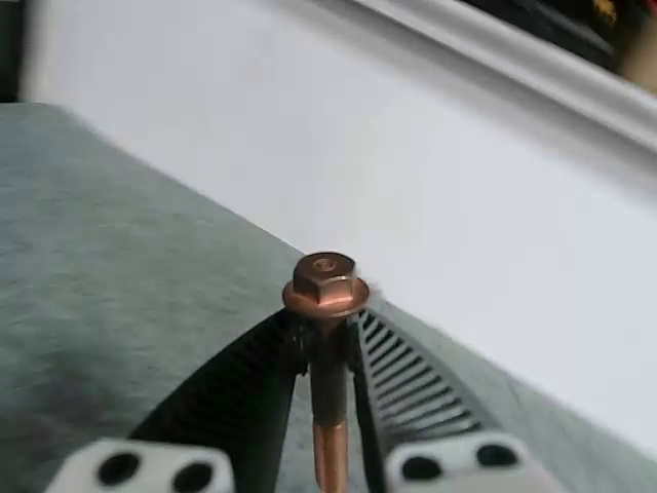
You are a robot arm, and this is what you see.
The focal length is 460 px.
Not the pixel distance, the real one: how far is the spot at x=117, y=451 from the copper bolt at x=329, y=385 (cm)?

6.4 centimeters.

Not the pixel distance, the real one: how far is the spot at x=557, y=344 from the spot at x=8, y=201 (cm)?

50.6 centimeters.

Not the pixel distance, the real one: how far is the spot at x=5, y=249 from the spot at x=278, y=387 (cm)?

31.1 centimeters.

